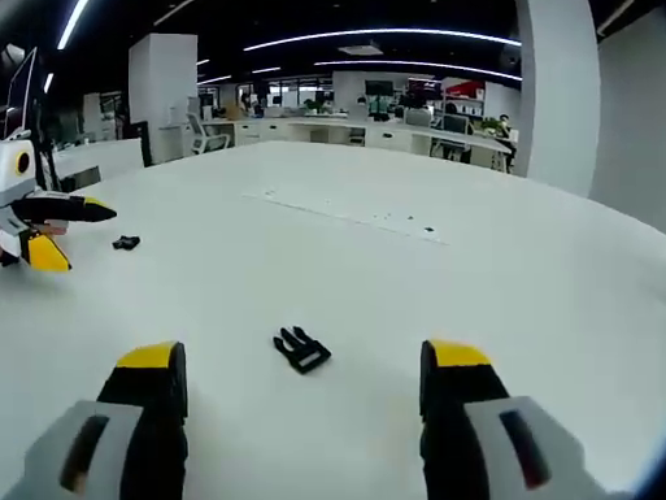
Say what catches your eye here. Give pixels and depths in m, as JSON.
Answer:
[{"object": "table", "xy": [473, 295], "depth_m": 0.192}]

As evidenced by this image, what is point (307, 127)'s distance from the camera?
8.751 ft

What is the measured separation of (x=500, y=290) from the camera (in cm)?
19.7

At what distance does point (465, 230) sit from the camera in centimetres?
29.8

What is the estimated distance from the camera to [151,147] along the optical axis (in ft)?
11.645

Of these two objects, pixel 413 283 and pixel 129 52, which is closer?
pixel 413 283

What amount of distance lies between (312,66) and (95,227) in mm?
5562

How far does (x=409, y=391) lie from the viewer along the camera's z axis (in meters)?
0.122

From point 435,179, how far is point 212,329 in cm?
49.6

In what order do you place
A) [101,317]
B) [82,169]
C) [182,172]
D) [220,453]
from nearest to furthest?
[220,453] → [101,317] → [182,172] → [82,169]

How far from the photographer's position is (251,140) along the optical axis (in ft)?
9.013

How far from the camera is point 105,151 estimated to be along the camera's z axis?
1.351m

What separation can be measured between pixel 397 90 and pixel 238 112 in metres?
3.212

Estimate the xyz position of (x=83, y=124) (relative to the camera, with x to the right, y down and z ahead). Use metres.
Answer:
(-4.625, -2.309, 3.094)

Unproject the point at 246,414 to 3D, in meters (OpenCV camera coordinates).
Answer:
(-0.038, 0.077, 0.106)

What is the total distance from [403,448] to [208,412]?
9.0cm

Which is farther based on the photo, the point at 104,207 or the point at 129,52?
the point at 129,52

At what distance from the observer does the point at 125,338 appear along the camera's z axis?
0.130 m
